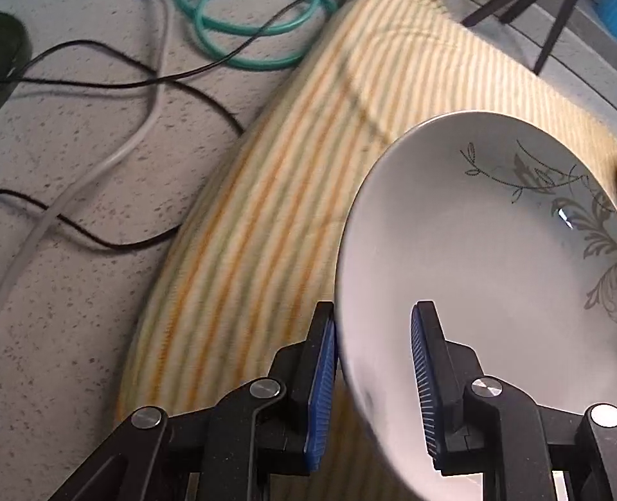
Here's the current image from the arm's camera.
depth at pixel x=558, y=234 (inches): 7.0
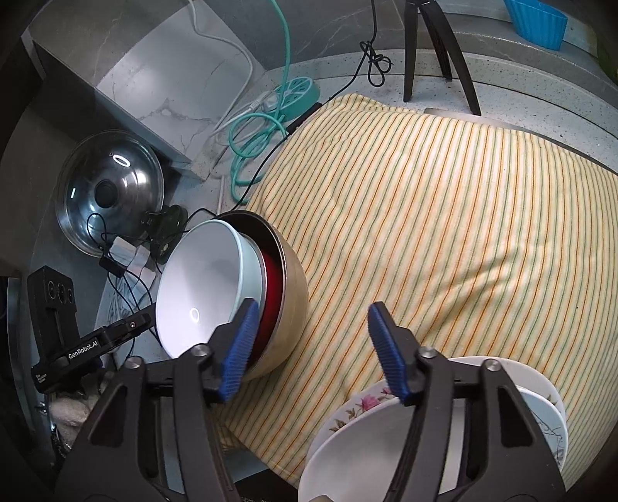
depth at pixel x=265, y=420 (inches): 7.1
